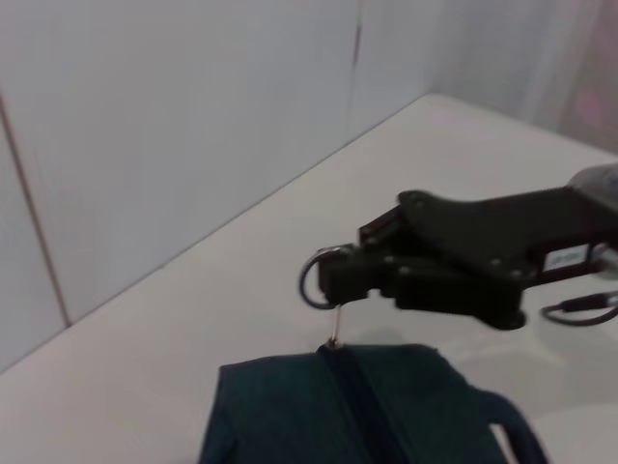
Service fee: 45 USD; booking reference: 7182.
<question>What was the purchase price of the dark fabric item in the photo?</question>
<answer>The photo cannot show that.</answer>
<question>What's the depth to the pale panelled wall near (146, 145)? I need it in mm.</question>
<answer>Roughly 452 mm</answer>
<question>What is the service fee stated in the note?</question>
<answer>45 USD</answer>
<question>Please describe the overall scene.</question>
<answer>A black mechanical device extends in from the right over a pale, smooth surface. Below it is a dark teal fabric item, and pale panels with narrow seams stand in the background. The image is somewhat blurry.</answer>
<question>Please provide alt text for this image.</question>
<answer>A black robotic gripper is positioned above dark fabric on a pale surface.</answer>
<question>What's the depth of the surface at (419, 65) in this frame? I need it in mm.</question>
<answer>Roughly 778 mm</answer>
